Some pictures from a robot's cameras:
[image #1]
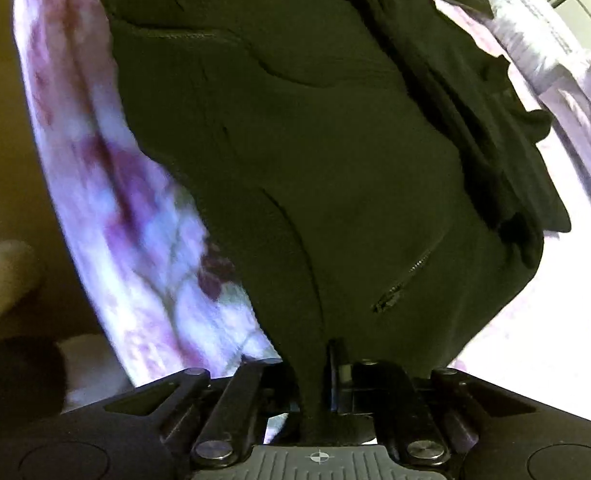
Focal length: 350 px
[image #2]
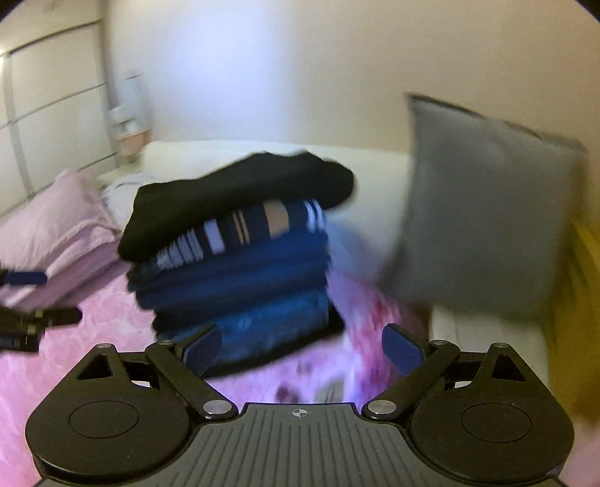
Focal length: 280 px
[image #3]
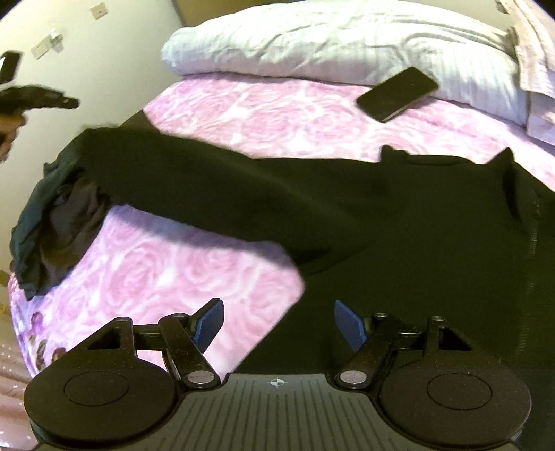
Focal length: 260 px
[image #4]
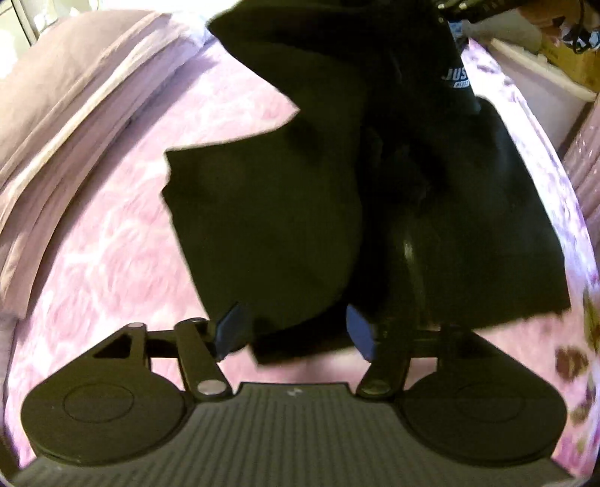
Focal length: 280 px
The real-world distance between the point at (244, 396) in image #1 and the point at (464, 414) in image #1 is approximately 5 cm.
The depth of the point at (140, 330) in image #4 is 9 cm.
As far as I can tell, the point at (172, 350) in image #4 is 9 cm from the camera.
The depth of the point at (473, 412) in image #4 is 5 cm.
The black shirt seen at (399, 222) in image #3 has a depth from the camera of 25 cm.
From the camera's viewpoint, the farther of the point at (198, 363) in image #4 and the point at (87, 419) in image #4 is the point at (198, 363) in image #4.
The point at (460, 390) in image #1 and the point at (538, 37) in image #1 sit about 80 cm from each other.
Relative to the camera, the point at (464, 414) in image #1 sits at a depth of 7 cm.
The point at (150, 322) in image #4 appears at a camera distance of 26 cm.
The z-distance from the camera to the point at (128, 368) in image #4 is 6 cm.
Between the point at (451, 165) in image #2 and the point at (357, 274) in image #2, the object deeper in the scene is the point at (357, 274) in image #2.
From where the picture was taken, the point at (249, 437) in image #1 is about 6 cm away.
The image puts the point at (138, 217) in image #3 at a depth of 34 cm.
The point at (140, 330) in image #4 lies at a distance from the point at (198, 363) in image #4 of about 3 cm.
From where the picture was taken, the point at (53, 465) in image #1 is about 4 cm away.
